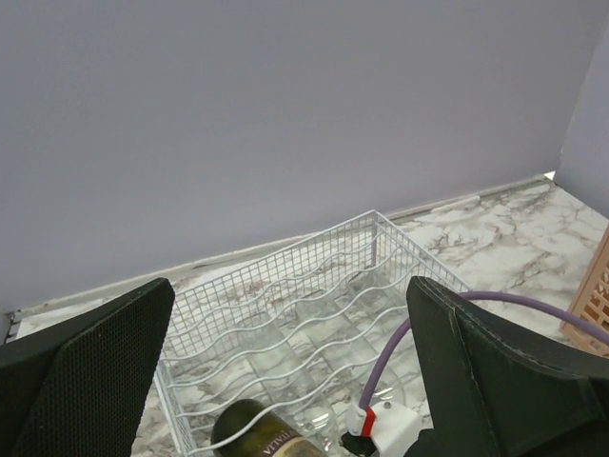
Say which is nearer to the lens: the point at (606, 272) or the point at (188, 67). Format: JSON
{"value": "point at (606, 272)"}
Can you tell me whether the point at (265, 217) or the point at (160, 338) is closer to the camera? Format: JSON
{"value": "point at (160, 338)"}
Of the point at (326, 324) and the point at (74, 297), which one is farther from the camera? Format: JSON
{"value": "point at (74, 297)"}
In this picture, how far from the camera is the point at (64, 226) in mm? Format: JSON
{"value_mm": 688}
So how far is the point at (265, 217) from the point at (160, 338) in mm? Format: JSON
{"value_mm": 662}
